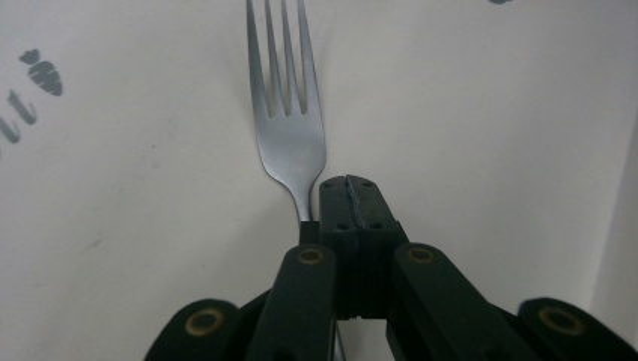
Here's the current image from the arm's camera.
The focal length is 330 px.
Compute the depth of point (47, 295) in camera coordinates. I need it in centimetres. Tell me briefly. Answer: That's 9.8 cm.
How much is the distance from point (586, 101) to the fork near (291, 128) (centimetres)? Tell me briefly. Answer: Somewhere around 13.0 cm.
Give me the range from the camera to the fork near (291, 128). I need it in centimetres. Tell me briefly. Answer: Its depth is about 12.0 cm.
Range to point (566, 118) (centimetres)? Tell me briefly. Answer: Roughly 13.8 cm from the viewpoint.
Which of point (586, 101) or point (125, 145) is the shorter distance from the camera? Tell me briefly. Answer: It looks like point (125, 145) is nearer.
